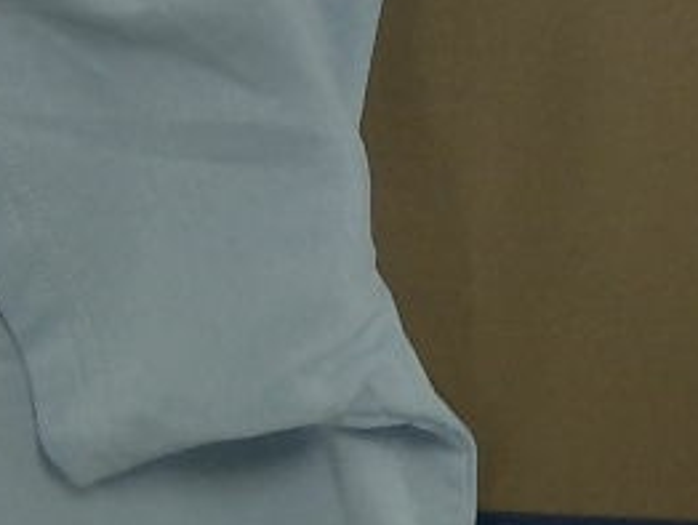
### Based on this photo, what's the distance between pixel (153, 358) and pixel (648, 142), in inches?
5.5

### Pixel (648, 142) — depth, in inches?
12.7

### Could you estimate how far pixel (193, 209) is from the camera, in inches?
12.7

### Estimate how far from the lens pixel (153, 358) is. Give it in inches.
12.7

